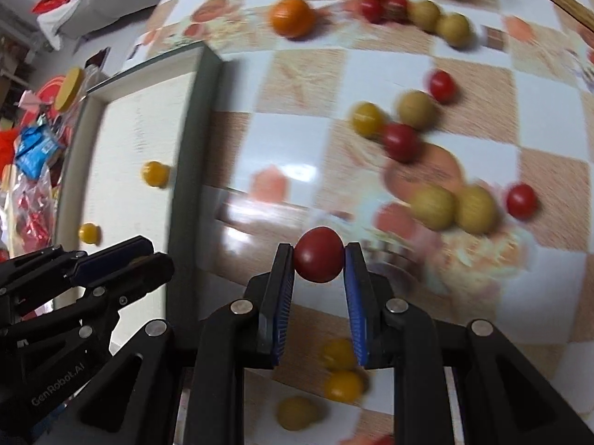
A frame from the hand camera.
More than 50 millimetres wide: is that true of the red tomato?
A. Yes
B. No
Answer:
B. No
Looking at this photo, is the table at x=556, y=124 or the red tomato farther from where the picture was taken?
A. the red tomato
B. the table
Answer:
B. the table
